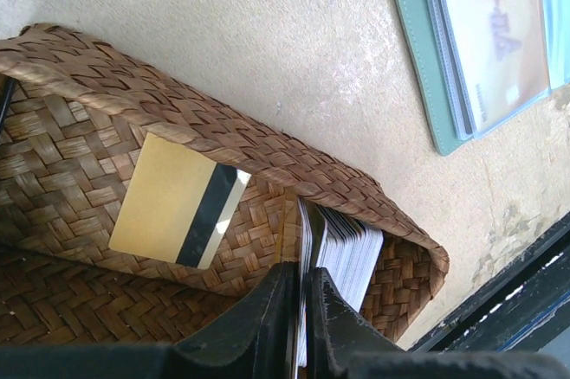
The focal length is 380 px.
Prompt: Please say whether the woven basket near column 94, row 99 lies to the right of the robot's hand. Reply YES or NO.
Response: NO

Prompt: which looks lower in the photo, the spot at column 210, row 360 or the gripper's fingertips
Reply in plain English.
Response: In the photo, the spot at column 210, row 360 appears lower than the gripper's fingertips.

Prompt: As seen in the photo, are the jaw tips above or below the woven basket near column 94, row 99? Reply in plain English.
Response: The jaw tips appear below the woven basket near column 94, row 99 in the photo.

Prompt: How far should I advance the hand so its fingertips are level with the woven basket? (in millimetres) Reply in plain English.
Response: Looks like 7mm.

